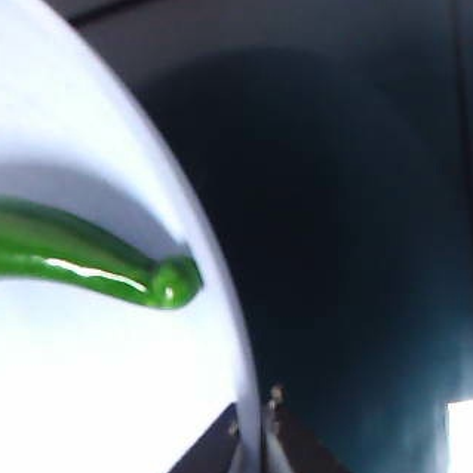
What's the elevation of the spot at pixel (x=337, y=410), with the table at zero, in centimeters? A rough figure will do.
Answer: 0 centimeters
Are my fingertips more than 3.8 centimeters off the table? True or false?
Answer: True
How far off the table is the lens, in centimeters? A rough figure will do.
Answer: 17 centimeters
